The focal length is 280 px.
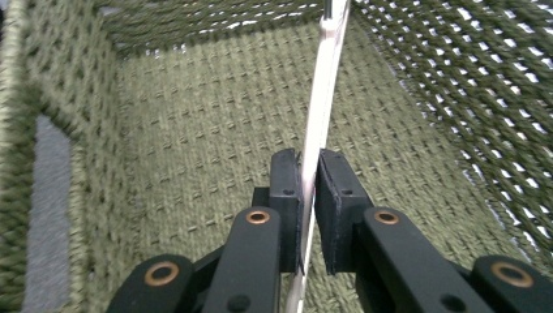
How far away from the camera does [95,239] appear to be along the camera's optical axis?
139 millimetres

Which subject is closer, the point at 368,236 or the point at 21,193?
the point at 368,236

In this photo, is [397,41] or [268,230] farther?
[397,41]

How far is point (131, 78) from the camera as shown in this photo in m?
0.252

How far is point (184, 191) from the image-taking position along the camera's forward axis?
0.678ft

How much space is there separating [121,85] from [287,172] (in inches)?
8.71

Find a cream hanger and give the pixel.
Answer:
(326, 98)

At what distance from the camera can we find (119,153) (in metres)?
0.201

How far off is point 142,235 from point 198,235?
0.038m

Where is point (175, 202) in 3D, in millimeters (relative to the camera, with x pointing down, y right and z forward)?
(33, -73, 202)

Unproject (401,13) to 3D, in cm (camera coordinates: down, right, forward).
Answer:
(-12.5, 10.8, 24.5)

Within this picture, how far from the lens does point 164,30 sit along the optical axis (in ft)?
0.848

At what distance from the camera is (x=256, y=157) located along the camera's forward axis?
0.728ft

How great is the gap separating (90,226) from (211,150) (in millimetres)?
103

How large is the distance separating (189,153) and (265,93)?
84 mm

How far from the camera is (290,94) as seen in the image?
251 mm

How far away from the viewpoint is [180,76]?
0.255 m

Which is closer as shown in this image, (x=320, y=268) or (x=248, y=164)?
(x=320, y=268)
